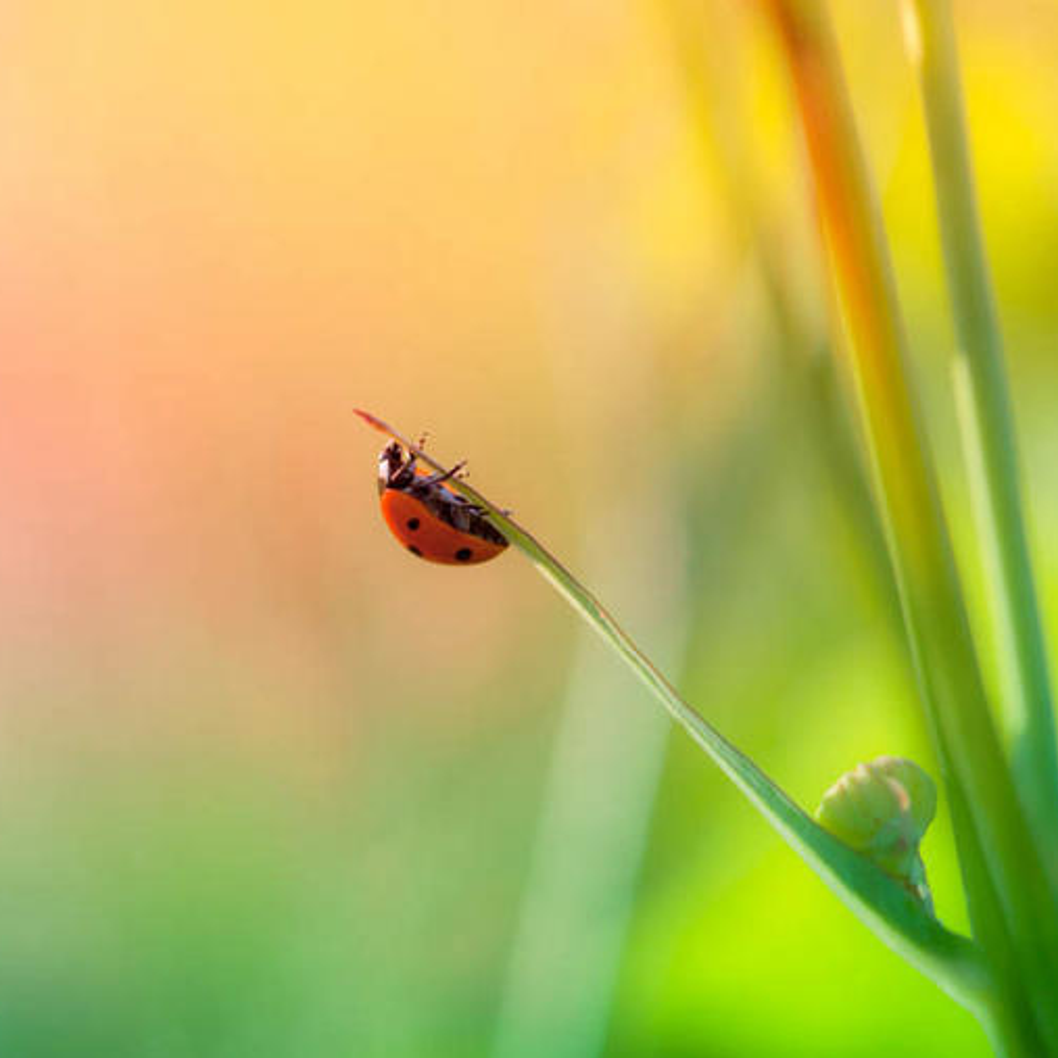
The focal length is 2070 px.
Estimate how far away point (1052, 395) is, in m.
0.146
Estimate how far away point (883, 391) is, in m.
0.099
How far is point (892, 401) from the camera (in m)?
0.099
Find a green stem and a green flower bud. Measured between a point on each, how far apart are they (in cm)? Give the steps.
Green stem: pixel (766, 794), depth ≈ 9.6 cm
Green flower bud: pixel (883, 816), depth ≈ 9.8 cm
Difference across the image ≈ 0.6 cm
Depth difference = 9.8 - 9.6 = 0.2 cm
Straight-line distance = sqrt(difference across the image^2 + depth difference^2) = sqrt(0.6^2 + 0.2^2) = 0.6 cm
